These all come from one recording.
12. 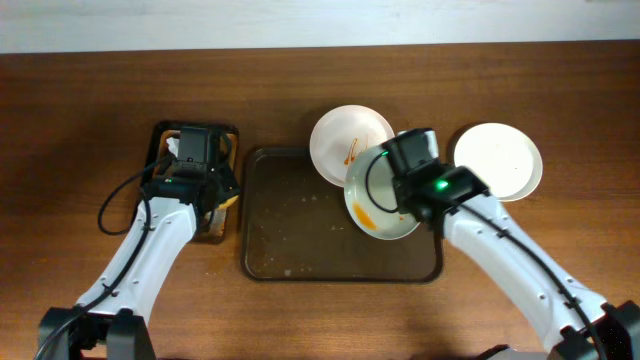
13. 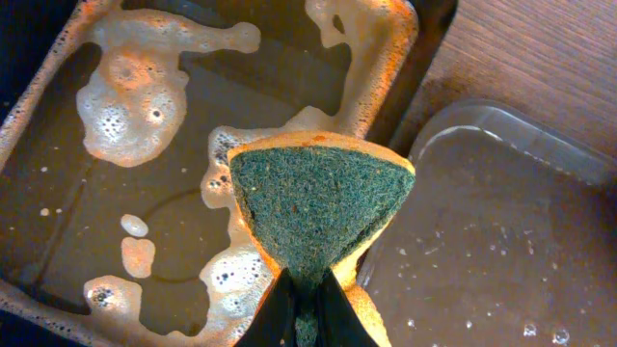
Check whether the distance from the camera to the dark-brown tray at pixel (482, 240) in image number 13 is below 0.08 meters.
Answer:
no
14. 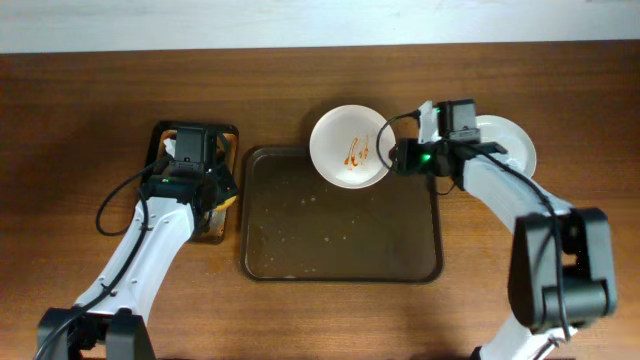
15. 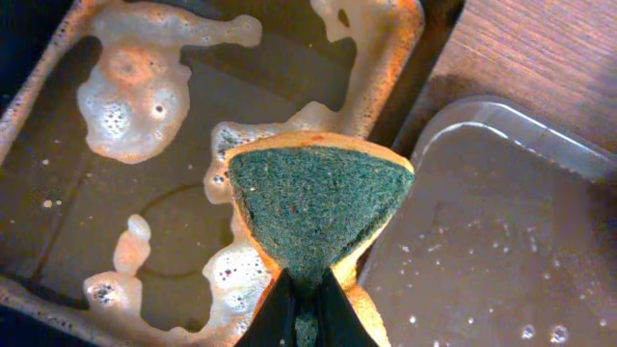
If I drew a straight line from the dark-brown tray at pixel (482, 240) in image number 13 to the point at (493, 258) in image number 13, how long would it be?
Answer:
0.014 meters
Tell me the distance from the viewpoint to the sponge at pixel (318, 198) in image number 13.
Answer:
0.088 meters
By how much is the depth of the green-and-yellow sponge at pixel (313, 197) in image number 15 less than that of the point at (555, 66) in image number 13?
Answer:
0.125 meters
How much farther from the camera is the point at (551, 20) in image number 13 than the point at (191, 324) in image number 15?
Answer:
0.043 meters
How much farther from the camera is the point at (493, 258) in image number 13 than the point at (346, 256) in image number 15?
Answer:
0.112 meters
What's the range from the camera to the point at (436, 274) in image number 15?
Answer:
0.195 meters
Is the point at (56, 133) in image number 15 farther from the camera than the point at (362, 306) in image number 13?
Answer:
yes
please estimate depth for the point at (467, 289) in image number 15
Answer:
0.197 meters
